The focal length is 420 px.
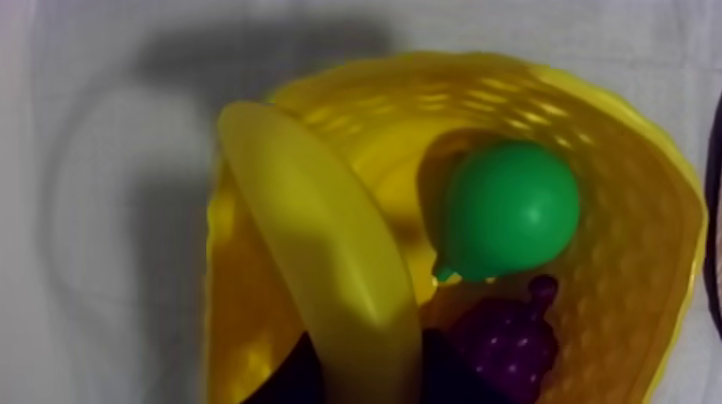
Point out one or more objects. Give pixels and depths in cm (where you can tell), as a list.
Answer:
- green pear (506,210): 18.3 cm
- yellow banana (321,269)

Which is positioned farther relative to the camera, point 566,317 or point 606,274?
point 566,317

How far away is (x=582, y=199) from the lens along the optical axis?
0.191 meters

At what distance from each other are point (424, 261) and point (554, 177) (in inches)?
3.91

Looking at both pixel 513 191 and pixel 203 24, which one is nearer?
pixel 513 191

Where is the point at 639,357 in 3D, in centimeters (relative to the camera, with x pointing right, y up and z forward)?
(12.4, -6.7, 14.5)

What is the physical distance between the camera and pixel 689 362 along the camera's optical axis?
0.253 m

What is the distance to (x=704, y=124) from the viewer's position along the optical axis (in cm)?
21.4

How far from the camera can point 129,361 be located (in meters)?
0.304

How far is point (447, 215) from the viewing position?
0.684 ft

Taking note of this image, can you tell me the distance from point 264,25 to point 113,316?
0.259 meters

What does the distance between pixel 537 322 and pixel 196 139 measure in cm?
23.8

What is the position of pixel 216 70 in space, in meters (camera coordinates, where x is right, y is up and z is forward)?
(-0.092, 0.087, 0.245)

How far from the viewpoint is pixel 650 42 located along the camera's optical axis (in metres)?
0.209

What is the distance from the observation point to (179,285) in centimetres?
28.2

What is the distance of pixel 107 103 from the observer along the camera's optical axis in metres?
0.256

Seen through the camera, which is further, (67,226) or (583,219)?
(67,226)

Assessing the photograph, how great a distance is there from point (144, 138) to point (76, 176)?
7.8cm
